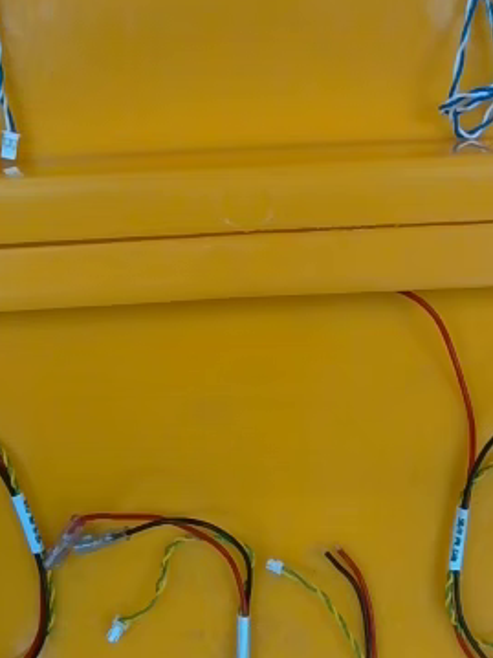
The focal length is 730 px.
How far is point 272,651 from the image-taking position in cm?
27.0

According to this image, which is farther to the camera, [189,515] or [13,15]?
[189,515]

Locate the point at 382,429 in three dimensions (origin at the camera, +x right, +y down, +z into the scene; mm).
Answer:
(47, 35, 250)

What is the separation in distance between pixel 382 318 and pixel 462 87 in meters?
0.075

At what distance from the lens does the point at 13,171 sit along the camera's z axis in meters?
0.217

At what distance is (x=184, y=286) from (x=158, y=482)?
0.341 ft

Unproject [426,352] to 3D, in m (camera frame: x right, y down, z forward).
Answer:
(0.060, 0.008, 0.244)

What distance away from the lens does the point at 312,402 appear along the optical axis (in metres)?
0.248

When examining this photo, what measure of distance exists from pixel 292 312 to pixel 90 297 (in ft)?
0.277

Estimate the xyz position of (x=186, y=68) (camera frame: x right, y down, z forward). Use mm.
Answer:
(-18, -79, 224)

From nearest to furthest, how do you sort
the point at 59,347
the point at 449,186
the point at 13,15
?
the point at 449,186, the point at 13,15, the point at 59,347

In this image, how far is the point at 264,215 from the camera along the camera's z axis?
17.0 cm

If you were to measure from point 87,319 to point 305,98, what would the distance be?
99mm

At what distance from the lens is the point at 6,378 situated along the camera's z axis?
0.805ft

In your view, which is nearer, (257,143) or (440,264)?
(440,264)

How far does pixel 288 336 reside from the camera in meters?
0.243

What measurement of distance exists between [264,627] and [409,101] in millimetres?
192

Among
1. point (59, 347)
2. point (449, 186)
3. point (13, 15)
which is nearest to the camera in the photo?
point (449, 186)

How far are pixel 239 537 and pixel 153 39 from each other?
0.169m

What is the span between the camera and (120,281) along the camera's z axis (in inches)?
6.86

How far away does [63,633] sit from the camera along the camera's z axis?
268 mm

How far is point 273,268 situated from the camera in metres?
0.173

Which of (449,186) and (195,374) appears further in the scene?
(195,374)
